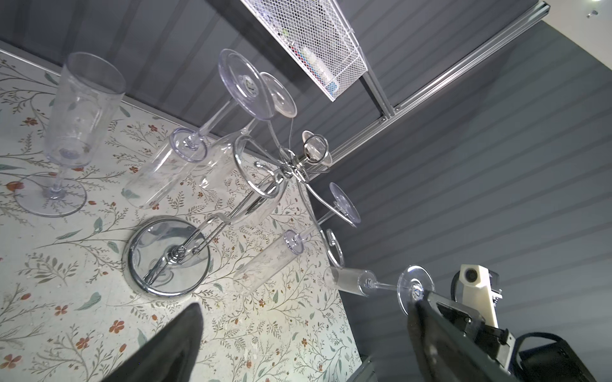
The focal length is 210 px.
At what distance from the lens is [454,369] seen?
6.8cm

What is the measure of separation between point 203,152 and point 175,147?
0.03 metres

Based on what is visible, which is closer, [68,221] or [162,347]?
[162,347]

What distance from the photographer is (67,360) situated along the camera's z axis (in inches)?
10.55

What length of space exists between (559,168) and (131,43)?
1.07 metres

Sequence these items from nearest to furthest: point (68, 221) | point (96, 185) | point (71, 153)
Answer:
point (71, 153) → point (68, 221) → point (96, 185)

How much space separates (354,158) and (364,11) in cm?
51.6

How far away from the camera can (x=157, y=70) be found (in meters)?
0.49

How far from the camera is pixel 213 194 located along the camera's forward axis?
56.1 centimetres

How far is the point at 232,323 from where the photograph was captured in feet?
1.46

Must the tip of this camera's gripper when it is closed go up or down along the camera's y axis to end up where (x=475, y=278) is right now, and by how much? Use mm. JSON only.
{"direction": "down", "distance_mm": 79}

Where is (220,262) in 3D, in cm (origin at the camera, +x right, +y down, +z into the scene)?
(-19.7, 15.1, 48.9)

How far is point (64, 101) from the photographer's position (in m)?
0.21

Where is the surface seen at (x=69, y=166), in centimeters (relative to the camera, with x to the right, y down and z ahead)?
(-30.0, -3.0, 27.1)

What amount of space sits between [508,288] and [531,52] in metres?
0.67

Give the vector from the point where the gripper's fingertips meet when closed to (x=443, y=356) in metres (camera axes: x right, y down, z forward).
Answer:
(0.047, 0.001, -0.022)

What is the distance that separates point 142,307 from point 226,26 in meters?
0.53

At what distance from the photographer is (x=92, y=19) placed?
393mm

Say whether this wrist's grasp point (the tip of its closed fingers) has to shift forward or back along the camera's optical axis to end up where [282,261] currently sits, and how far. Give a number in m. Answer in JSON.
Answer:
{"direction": "forward", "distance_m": 0.266}

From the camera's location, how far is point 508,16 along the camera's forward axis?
0.65m

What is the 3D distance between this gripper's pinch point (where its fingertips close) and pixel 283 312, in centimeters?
53.3

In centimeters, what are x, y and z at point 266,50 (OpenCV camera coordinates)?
(-9.7, -32.4, 52.5)

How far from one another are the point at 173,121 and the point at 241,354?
547 mm

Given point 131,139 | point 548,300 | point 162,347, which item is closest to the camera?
point 162,347

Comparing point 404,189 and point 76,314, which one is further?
point 404,189

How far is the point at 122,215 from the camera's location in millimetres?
384
